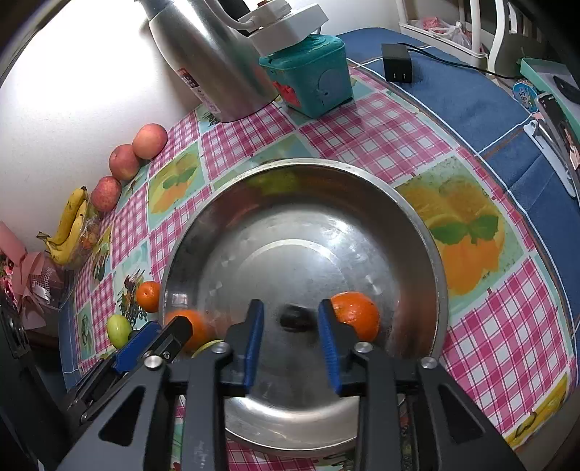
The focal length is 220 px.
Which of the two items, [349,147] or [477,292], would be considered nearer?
[477,292]

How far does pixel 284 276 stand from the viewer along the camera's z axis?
7.20 inches

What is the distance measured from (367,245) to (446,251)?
0.214ft

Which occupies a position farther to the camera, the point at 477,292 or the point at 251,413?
the point at 251,413

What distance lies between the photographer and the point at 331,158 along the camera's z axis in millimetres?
201

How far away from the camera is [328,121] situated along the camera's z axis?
0.722 feet

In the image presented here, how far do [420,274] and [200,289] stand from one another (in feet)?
0.624

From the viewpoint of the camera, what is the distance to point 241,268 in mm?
200

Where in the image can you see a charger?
(397, 67)

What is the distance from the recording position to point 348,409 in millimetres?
125

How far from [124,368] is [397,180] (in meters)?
0.272

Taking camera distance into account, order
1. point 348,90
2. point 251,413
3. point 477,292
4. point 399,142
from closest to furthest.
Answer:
1. point 477,292
2. point 251,413
3. point 399,142
4. point 348,90

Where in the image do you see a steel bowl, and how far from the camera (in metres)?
(416, 217), 0.126 metres

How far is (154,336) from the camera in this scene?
155 millimetres

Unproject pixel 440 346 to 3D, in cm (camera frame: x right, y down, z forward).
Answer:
(8.9, 5.7, 9.9)

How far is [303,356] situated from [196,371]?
0.111m

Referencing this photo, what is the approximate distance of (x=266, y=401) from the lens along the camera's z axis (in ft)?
0.500

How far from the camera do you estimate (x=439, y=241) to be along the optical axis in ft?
0.472

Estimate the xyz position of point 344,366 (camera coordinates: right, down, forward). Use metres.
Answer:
(0.020, 0.042, 0.071)

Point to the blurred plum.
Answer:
[293, 318]
